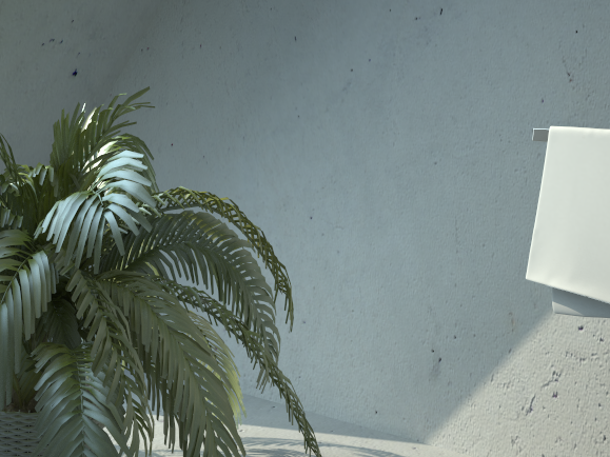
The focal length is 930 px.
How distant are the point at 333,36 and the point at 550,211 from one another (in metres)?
0.86

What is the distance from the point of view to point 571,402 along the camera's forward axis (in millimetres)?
2320

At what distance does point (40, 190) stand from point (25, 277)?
37cm

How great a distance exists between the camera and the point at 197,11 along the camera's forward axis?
287cm

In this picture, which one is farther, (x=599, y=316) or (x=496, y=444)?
(x=496, y=444)

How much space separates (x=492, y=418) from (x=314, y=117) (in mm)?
955

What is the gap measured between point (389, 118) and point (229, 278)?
0.81 m

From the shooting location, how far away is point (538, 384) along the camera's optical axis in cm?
236

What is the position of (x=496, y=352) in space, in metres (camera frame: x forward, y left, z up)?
(2.42, -0.49, -0.32)

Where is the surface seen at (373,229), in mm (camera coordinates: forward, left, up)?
(2587, -189, -1)

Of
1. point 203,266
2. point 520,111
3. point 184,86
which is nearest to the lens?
point 203,266

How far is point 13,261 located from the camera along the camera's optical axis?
155 cm

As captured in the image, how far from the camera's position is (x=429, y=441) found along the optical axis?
254cm

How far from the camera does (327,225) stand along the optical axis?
2669mm

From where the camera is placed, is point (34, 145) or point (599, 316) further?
point (34, 145)

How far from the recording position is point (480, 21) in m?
2.37

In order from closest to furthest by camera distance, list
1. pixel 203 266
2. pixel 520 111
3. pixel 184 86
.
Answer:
pixel 203 266, pixel 520 111, pixel 184 86

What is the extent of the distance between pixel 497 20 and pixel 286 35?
0.65 meters

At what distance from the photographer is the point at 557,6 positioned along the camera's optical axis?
2262mm

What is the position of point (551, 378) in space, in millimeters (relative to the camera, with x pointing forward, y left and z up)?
(2343, -610, -371)

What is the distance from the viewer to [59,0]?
2.64 m

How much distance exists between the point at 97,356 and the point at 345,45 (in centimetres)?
142
